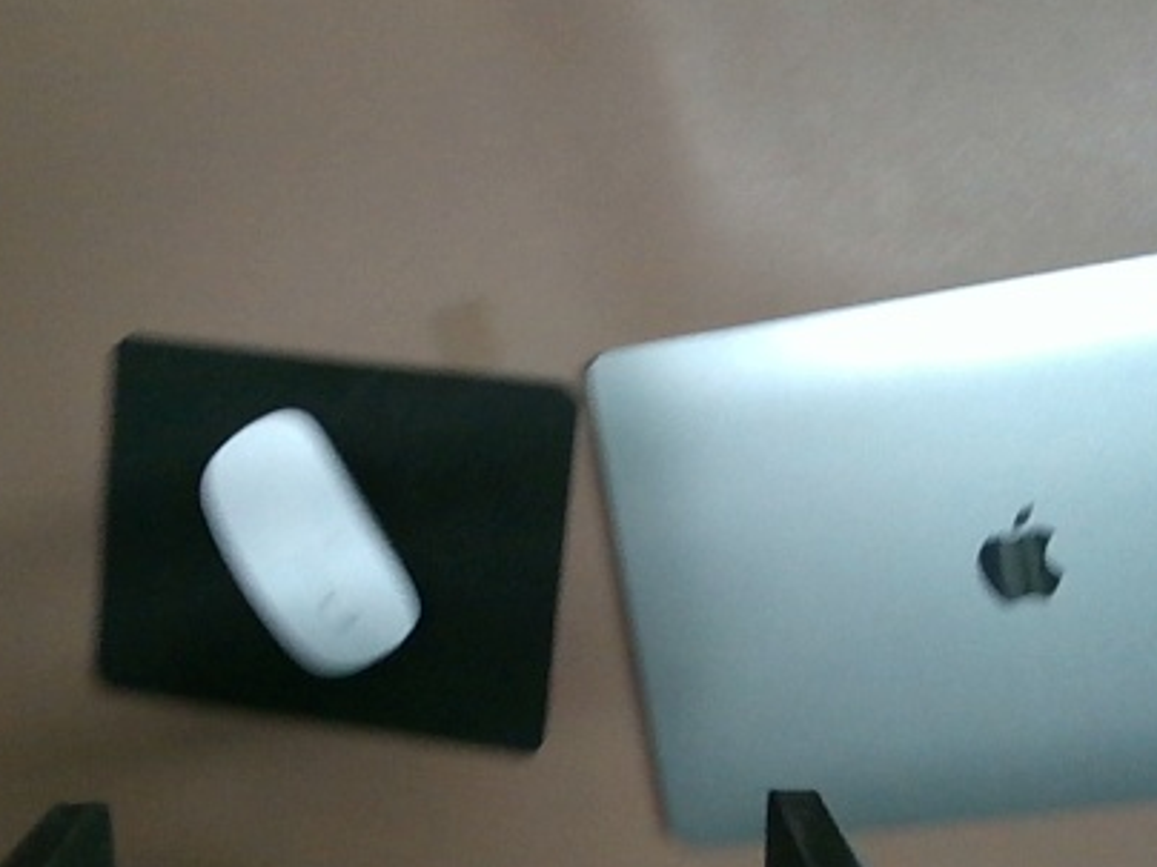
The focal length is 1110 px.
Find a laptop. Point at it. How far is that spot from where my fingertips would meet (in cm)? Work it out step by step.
Where the fingertips would meet: at (446, 820), depth ~ 16.4 cm
Laptop: at (1020, 559), depth ~ 43.3 cm
Forward = object depth - fingertip depth = 43.3 - 16.4 = 26.9 cm
Right of the fingertips ~ 20.8 cm
Down from the fingertips ~ 0.0 cm
Total distance = sqrt(forward**2 + right**2 + down**2) = sqrt(26.9**2 + 20.8**2 + 0.0**2) = 34.0 cm
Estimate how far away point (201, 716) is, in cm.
49.8
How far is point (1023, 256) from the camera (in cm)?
42.9
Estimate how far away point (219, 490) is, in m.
0.468
